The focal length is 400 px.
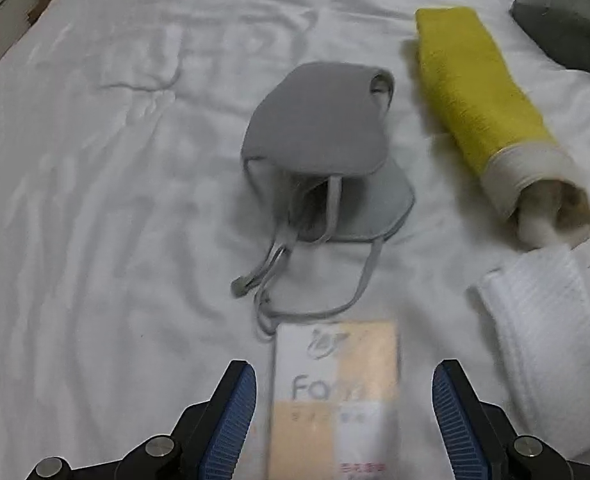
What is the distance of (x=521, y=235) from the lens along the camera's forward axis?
0.167m

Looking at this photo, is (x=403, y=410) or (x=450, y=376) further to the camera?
(x=403, y=410)

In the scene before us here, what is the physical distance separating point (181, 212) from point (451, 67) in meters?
0.179

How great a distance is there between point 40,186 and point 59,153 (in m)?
0.033

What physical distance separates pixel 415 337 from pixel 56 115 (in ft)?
1.179

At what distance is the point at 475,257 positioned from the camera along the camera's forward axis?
0.171 metres

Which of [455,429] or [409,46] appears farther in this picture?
[409,46]

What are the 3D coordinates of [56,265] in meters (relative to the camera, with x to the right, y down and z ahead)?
(-0.156, 0.013, 0.221)

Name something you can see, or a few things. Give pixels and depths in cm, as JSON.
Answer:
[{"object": "white bed sheet", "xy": [81, 235], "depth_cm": 22.8}]

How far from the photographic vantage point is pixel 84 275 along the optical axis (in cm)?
21.3

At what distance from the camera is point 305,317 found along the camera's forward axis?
0.178 m

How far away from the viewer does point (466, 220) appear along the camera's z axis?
7.21 inches

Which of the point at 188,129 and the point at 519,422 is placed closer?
the point at 519,422

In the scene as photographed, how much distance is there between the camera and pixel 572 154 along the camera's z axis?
0.189 m

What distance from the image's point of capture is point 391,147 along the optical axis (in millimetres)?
216

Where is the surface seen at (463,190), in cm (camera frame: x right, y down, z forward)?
(8.8, -2.7, 19.3)

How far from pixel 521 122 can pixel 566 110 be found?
0.083 metres

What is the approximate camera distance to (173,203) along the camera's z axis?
226 mm
